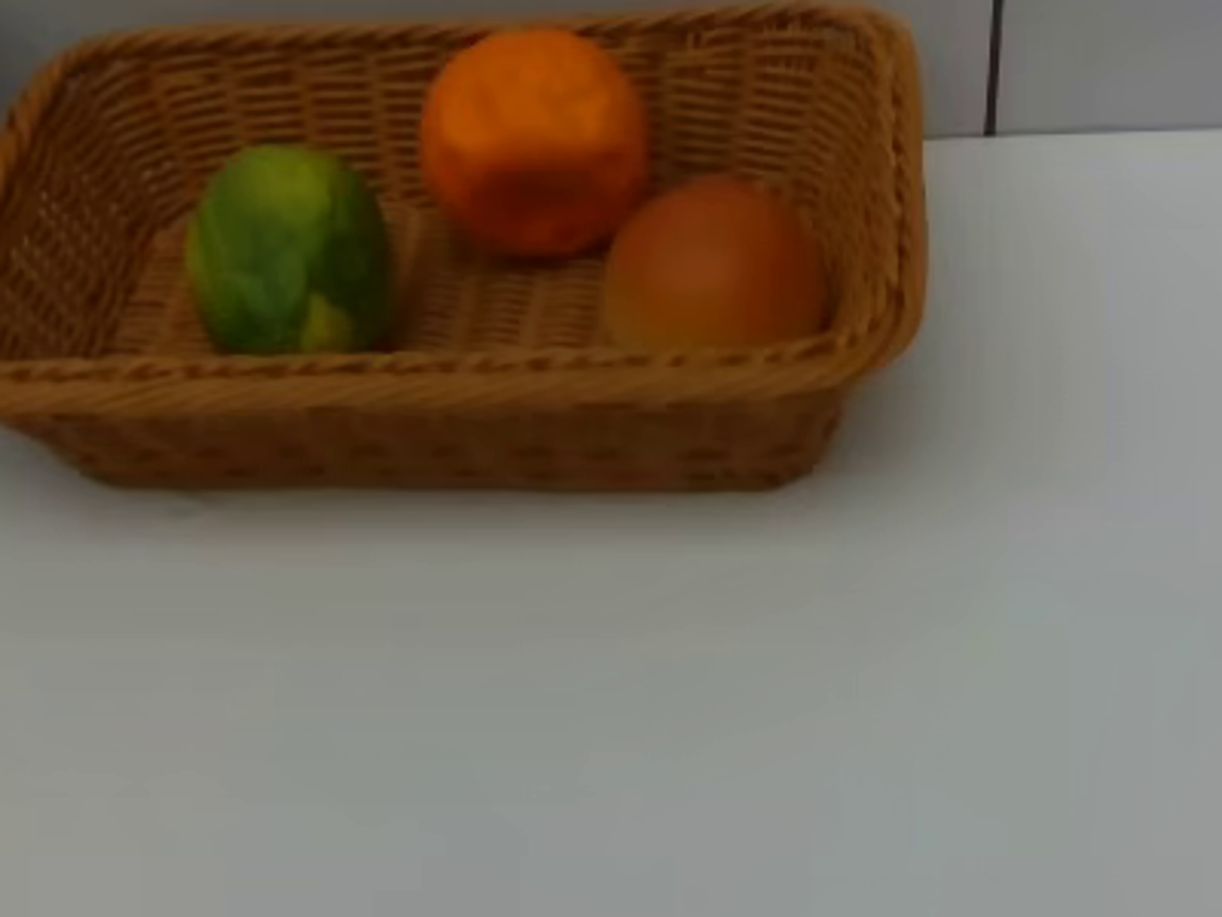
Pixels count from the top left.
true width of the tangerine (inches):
2.9
